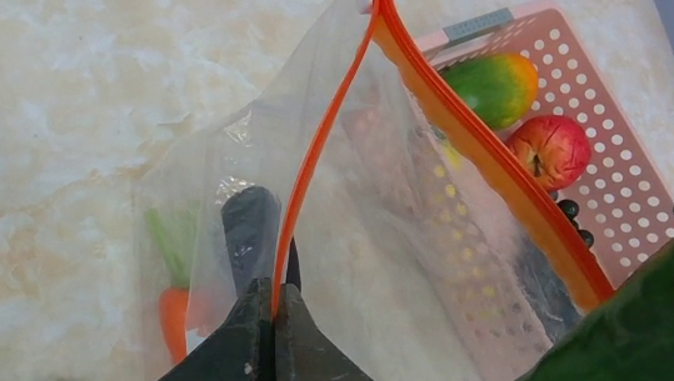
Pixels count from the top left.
A string stretched from the point at (623, 48) to the point at (333, 257) would measure 19.4 inches.
From the look of it, the point at (333, 257) is 15.6 inches from the camera.
Comparing how far the point at (36, 342) and the point at (607, 130) are from the camera, the farther is the point at (607, 130).
The distance of the point at (607, 130) from the point at (342, 366) is about 18.4 inches.
The point at (342, 366) lies at roughly 3.4 inches from the camera.
